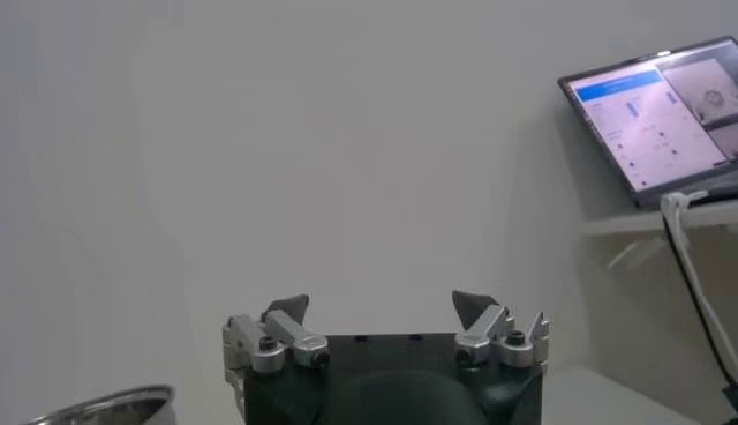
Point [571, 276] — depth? 0.636 metres.
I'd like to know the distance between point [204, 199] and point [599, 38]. 0.735 metres or so.
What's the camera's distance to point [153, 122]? About 0.605 metres.
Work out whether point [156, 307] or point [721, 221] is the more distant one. Point [156, 307], by depth.
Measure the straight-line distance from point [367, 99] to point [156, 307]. Just about 0.472 metres.
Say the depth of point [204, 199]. 0.604 metres, roughly.
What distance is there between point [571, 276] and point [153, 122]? Looks like 0.731 metres.
